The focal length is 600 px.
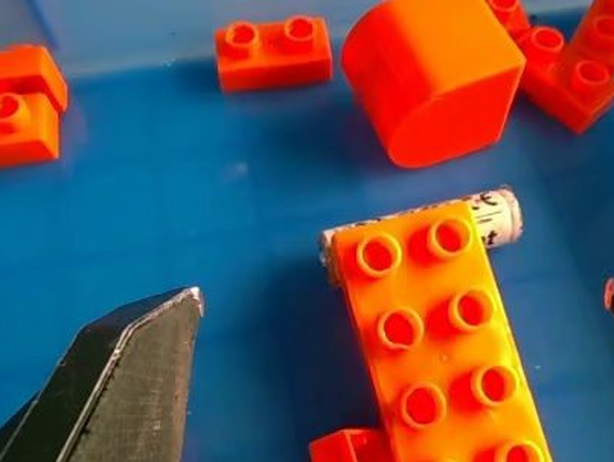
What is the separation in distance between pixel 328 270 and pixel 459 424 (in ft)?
0.150

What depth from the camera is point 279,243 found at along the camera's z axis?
0.502 ft

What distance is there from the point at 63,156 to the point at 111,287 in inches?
1.66

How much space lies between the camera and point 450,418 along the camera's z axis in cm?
11.5

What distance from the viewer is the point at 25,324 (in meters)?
0.146

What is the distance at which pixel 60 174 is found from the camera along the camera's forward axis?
165 millimetres

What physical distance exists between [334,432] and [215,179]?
0.239 ft

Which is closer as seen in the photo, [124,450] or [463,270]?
[124,450]

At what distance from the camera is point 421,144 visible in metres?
0.151

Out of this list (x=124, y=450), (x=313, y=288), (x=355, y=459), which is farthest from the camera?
(x=313, y=288)

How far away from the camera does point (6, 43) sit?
0.166m

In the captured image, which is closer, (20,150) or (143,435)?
(143,435)

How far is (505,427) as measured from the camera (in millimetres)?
114

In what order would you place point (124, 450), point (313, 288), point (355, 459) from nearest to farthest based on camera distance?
1. point (124, 450)
2. point (355, 459)
3. point (313, 288)

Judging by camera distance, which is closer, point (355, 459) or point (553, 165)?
point (355, 459)

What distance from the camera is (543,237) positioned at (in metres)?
0.150

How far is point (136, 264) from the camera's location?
0.499ft

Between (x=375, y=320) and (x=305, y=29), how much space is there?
9.1 centimetres

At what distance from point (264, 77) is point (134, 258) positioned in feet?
0.200

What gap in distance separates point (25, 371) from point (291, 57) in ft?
0.342

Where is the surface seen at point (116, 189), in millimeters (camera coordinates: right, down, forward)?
(-49, -11, 162)

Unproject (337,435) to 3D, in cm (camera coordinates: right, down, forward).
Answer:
(0.6, 4.0, 11.5)

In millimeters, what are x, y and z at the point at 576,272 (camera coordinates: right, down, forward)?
(67, 10, 145)
